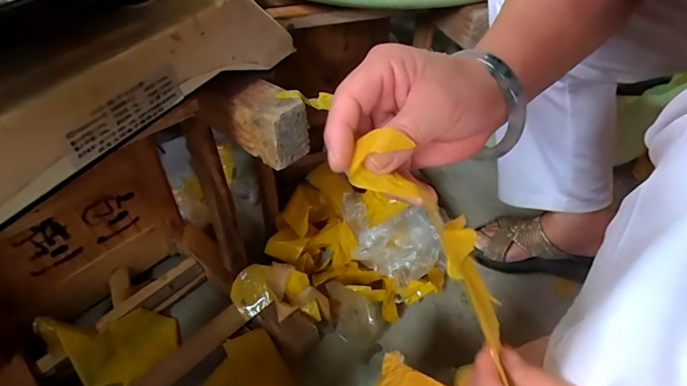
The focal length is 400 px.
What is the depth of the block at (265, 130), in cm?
32.1
